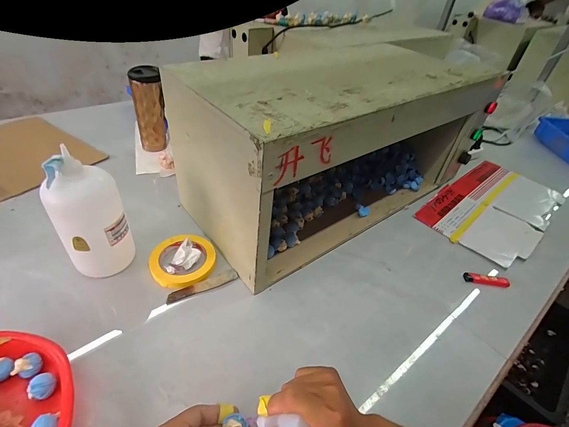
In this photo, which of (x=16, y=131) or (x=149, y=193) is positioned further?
(x=16, y=131)

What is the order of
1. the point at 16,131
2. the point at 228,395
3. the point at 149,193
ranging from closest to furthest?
the point at 228,395
the point at 149,193
the point at 16,131

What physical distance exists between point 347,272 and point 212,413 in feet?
1.053

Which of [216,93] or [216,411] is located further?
[216,93]

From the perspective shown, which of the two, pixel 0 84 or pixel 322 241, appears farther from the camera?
pixel 0 84

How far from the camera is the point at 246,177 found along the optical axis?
1.297ft

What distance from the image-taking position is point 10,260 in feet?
1.744

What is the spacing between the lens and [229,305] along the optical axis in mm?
497

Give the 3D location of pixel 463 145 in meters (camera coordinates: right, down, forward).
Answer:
(0.425, -0.162, 0.740)

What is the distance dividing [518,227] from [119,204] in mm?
800

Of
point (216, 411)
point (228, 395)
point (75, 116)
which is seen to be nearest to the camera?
point (216, 411)

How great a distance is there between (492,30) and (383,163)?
0.985m

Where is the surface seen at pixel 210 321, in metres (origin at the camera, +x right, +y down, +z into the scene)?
(-0.112, 0.164, 0.472)

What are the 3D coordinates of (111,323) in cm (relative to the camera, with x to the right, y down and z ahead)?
(-24.8, 15.7, 44.4)

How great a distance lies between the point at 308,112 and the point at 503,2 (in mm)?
1375

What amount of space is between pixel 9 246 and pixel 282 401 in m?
0.559

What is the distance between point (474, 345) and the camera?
483mm

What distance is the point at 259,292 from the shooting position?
0.516 meters

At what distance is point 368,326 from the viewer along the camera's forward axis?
1.619 ft

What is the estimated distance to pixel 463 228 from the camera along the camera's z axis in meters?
0.667

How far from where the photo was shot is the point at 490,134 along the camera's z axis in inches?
41.82

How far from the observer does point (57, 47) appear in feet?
5.523

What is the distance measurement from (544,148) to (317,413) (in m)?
1.149
